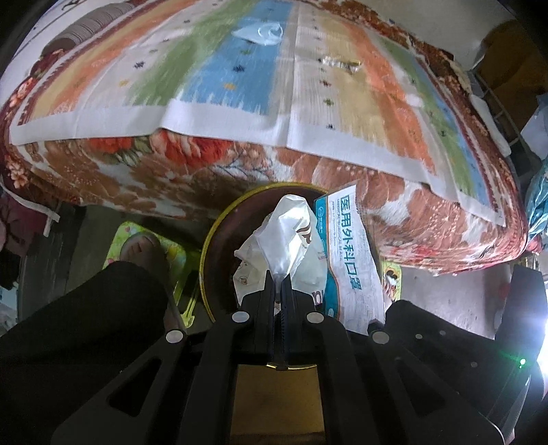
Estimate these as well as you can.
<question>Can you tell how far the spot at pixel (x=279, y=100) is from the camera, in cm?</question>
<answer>24.9 cm</answer>
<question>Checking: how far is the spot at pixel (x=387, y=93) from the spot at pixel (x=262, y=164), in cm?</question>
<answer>34.3 cm</answer>
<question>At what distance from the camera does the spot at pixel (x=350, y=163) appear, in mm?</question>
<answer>255 mm</answer>
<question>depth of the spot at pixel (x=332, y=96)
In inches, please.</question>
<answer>10.8 in</answer>
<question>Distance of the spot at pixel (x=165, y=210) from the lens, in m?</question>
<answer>0.477 m</answer>
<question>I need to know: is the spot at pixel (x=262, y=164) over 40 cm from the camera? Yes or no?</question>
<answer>no</answer>
